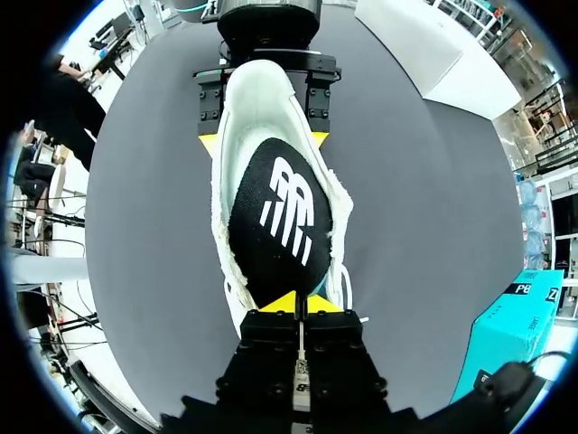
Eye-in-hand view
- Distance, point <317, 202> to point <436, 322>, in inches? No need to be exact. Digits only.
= 10
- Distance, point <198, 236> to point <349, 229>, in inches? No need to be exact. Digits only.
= 7
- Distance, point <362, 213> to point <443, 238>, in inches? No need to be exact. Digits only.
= 5
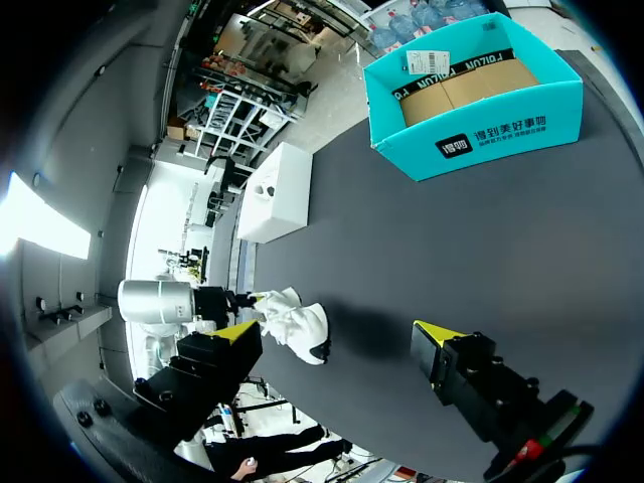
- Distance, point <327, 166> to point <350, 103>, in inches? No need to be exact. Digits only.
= 77
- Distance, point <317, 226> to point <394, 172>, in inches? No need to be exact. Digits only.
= 12
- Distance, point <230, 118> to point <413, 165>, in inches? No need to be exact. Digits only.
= 149
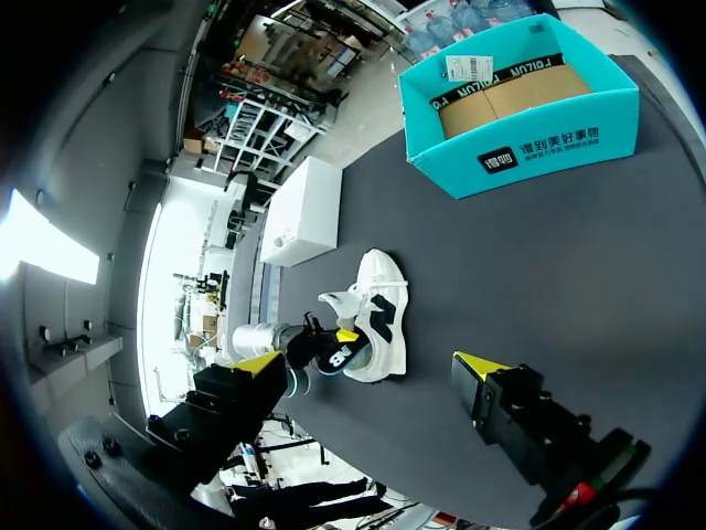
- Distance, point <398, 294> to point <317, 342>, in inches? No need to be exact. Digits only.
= 8
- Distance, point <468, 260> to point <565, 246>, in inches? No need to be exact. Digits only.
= 7
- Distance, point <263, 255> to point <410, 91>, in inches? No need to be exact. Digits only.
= 32
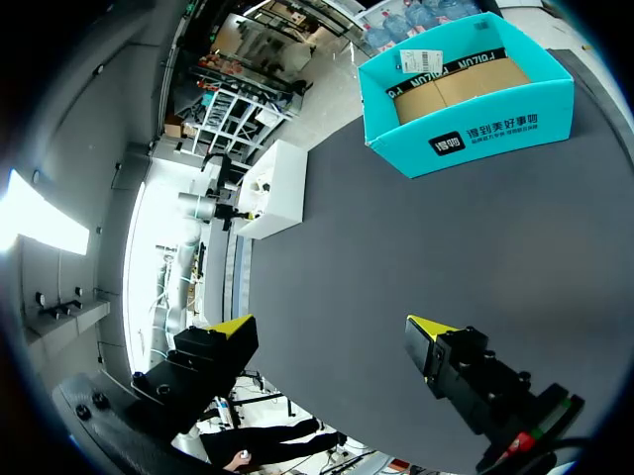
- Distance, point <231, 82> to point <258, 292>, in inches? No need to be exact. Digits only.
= 122
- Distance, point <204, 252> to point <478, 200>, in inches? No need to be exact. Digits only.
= 160
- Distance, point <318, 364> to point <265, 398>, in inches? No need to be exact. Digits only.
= 68
